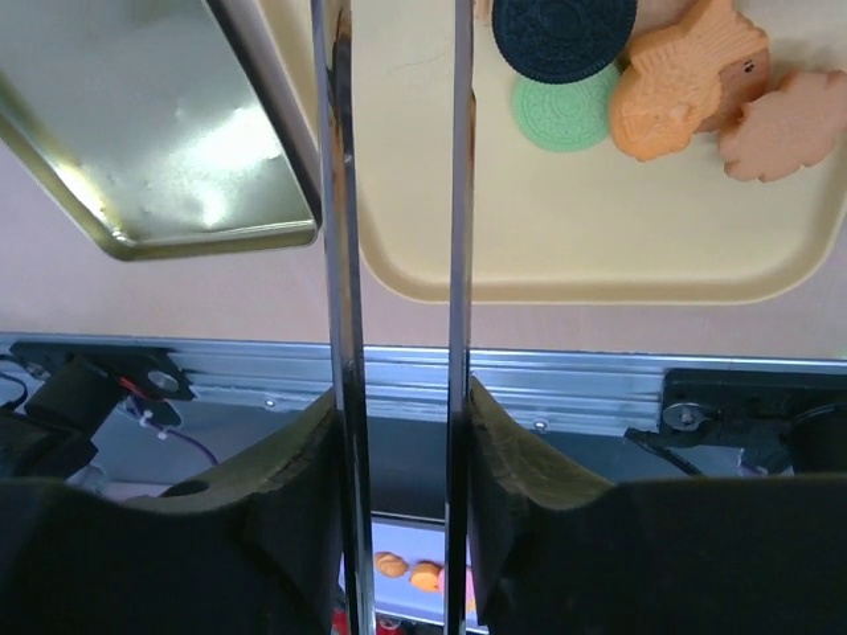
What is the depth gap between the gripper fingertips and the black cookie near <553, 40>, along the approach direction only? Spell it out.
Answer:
ten centimetres
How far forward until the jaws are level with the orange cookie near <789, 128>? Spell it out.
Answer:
nine centimetres
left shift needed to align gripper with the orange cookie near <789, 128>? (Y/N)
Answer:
N
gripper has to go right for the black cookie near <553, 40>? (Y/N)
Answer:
Y
